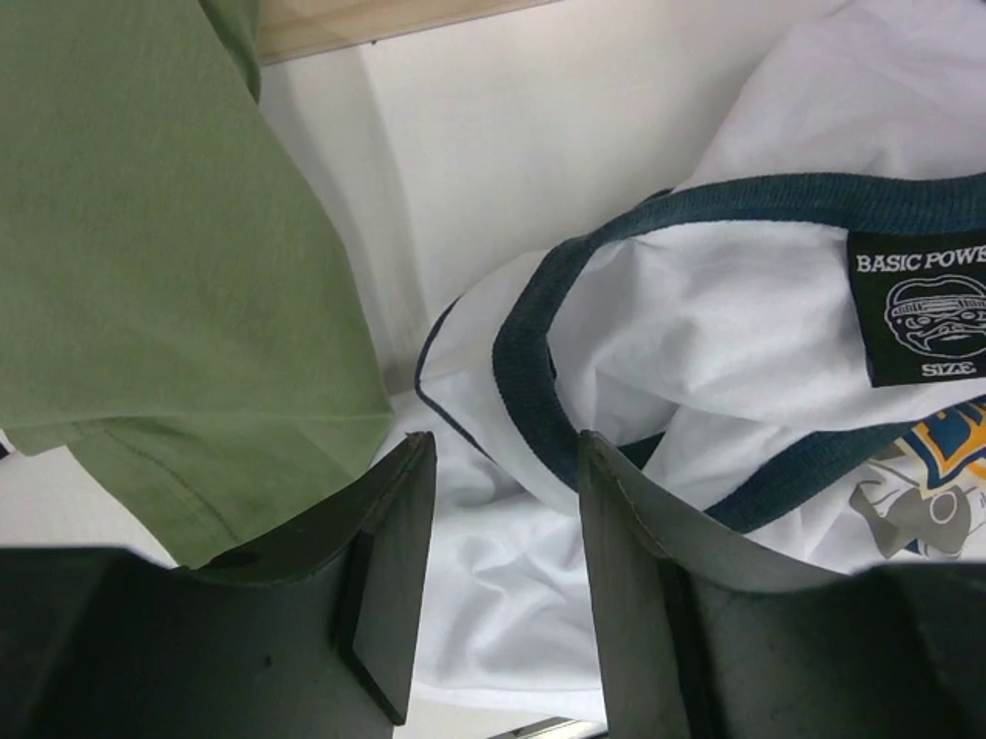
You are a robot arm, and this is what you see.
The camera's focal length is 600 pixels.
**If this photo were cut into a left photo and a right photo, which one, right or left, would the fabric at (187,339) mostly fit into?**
left

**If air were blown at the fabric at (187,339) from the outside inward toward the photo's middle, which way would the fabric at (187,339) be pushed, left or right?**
right

